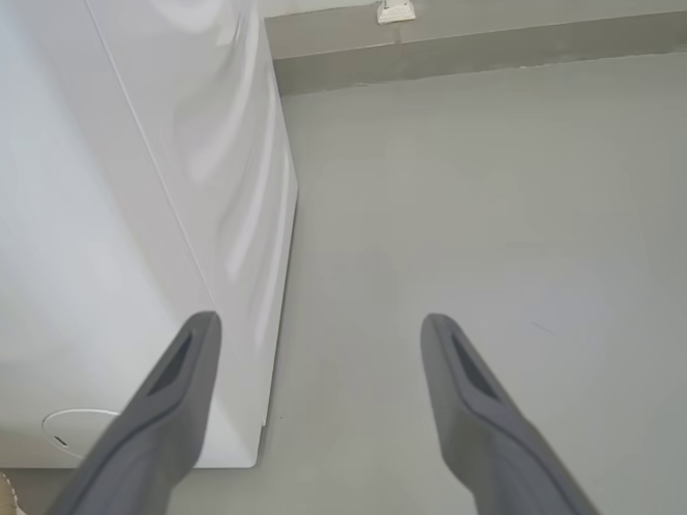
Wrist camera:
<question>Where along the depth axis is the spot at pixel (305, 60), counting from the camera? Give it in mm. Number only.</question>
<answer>988</answer>
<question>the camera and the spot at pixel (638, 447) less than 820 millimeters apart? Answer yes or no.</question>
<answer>yes</answer>
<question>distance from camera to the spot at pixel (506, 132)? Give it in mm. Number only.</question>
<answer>827</answer>
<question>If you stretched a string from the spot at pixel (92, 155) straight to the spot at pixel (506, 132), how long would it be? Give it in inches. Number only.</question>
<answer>28.5</answer>
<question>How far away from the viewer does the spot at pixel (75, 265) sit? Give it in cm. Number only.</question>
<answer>26.1</answer>
